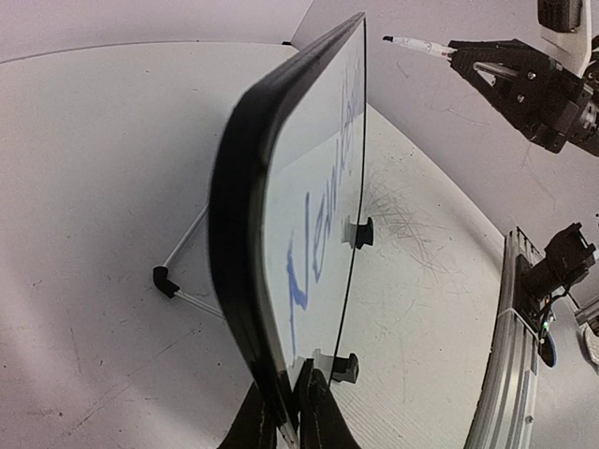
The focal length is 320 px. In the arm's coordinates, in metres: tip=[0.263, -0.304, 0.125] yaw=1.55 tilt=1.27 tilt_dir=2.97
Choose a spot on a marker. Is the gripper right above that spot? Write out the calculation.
Marker: at (416, 44)
Where the gripper would land: (207, 422)
Error right in the image ≈ 0.057 m
Error up in the image ≈ 0.199 m
Image right, in the arm's axes = (cos(yaw), sin(yaw)) = (cos(1.55), sin(1.55)) = (0.021, 1.000)
Image up, in the arm's axes = (-sin(yaw), cos(yaw)) = (-1.000, 0.021)
Move = error right × image right + error up × image up = 0.057 × (0.021, 1.000) + 0.199 × (-1.000, 0.021) = (-0.198, 0.061) m
Target = tip + move = (0.263, -0.304) + (-0.198, 0.061) = (0.065, -0.243) m
Length of the move = √((-0.198)² + 0.061²) = 0.207 m
Lined up (within 0.02 m)? 0.207 ≥ 0.02, so no
